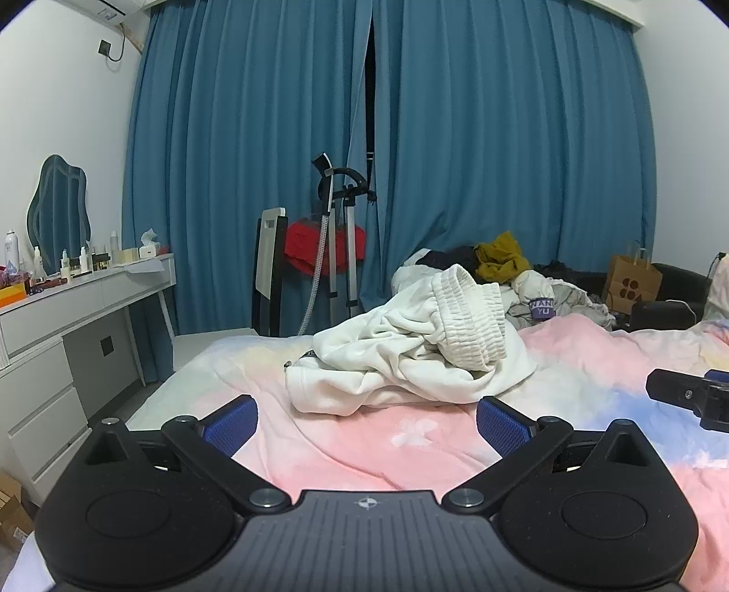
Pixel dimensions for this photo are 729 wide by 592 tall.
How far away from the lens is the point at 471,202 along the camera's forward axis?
1.593 m

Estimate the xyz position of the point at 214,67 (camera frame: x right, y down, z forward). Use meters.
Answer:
(-0.844, -1.396, 1.383)

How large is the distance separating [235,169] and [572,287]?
1.669m

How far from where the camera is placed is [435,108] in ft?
4.778

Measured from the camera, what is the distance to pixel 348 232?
4.616 feet

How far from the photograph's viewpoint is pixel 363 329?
1.720 feet

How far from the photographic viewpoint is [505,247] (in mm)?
1371

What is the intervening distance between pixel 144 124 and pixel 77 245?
834 mm

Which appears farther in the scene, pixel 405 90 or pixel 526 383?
pixel 405 90

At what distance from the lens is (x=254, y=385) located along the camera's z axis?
524mm

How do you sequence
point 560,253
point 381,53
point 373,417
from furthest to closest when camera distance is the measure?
point 560,253, point 381,53, point 373,417

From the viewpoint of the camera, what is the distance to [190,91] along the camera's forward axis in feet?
4.677

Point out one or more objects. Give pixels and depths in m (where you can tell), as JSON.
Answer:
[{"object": "white dresser", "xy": [69, 314]}, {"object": "blue curtains", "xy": [479, 137], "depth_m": 1.483}, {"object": "red garment steamer", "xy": [333, 237], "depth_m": 1.530}, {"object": "bedspread", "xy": [592, 355], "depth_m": 0.564}, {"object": "crumpled white garment", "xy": [410, 360], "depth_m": 0.479}, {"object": "wavy mirror", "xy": [59, 210]}]

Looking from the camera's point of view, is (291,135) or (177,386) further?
(291,135)

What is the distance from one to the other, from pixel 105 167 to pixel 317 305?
4.744 ft

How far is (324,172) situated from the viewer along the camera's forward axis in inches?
53.12

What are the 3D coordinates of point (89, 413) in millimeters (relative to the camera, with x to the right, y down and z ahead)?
(-1417, 478, 1281)

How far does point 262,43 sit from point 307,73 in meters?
0.359
